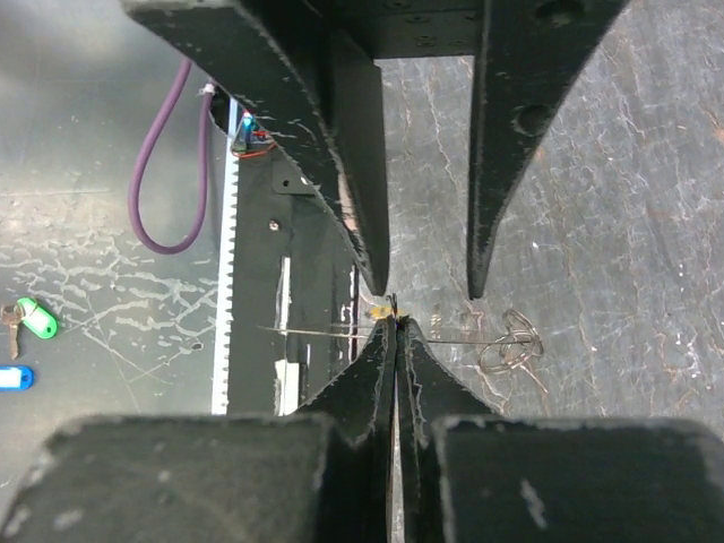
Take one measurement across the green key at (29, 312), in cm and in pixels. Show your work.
Actual size ≈ 4.8 cm
Edges: (17, 301), (53, 334)
Apparent size = √((53 - 17)² + (334 - 301)²) = 49 px
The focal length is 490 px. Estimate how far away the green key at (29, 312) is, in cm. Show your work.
Distance = focal length × actual size / apparent size = 490 × 4.8 / 49 = 48.0 cm
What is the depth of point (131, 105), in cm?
47.6
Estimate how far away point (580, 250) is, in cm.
44.2
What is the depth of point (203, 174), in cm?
46.3
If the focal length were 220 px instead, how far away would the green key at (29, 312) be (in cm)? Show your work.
Distance = focal length × actual size / apparent size = 220 × 4.8 / 49 = 21.6 cm
